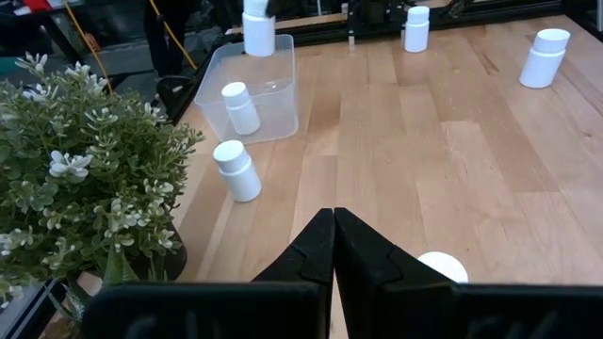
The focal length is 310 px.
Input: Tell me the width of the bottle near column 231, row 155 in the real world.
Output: Approx. 3.7 cm
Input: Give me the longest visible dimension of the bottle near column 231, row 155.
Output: Approx. 7.8 cm
